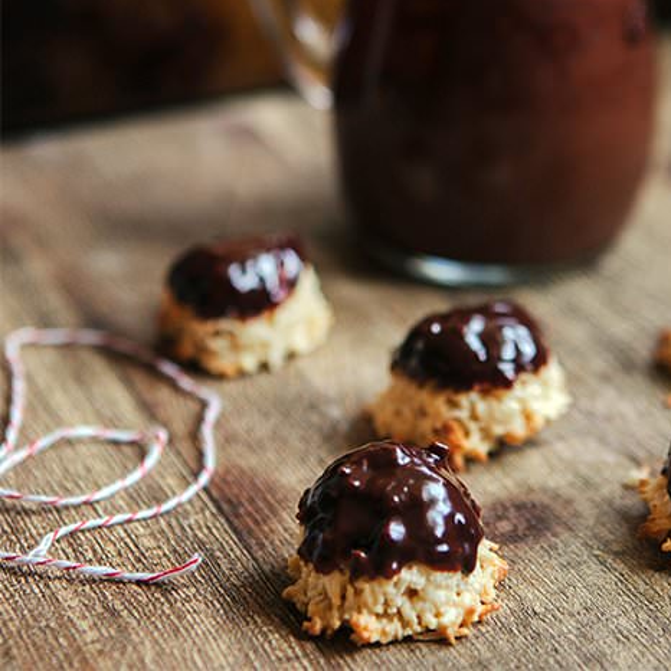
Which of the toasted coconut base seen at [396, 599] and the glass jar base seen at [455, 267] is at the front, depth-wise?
toasted coconut base
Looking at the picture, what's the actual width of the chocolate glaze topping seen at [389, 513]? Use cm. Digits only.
3.9
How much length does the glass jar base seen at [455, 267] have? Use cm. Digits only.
6.6
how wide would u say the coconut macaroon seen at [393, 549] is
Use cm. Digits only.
4.6
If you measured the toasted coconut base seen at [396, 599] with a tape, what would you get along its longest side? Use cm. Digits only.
4.5
